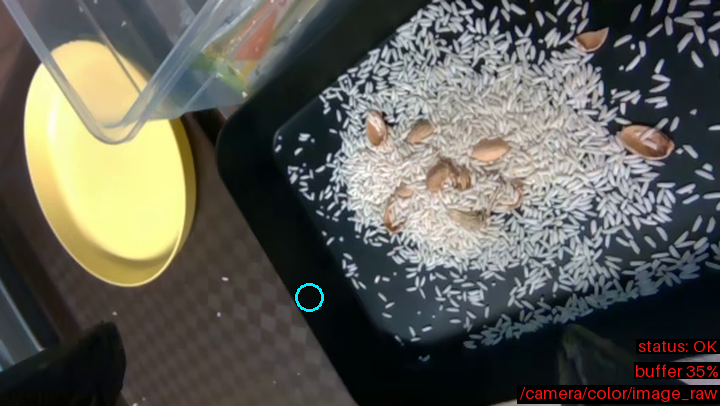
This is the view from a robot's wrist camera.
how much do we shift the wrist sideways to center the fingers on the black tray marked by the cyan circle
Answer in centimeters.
left 1.4 cm
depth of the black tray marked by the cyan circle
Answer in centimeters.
25.2 cm
